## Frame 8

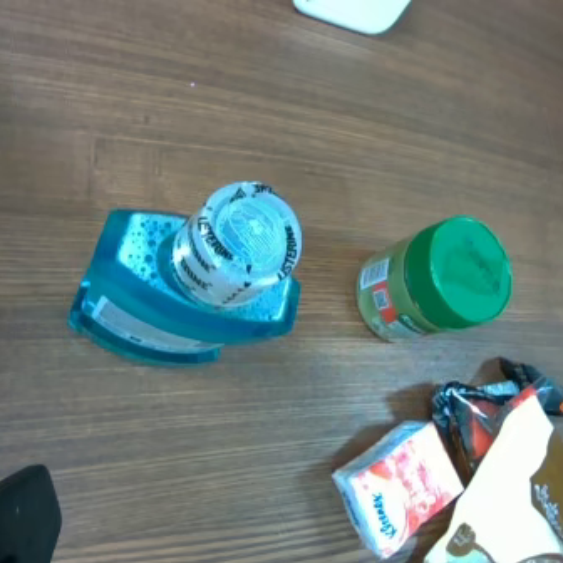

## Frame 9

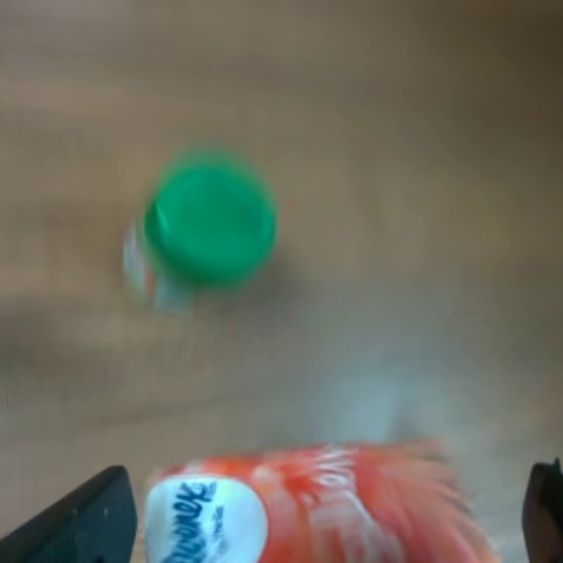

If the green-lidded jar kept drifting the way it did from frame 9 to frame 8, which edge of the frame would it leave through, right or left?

right

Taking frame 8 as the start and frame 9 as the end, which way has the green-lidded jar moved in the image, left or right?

left

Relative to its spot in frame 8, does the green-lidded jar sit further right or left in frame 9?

left

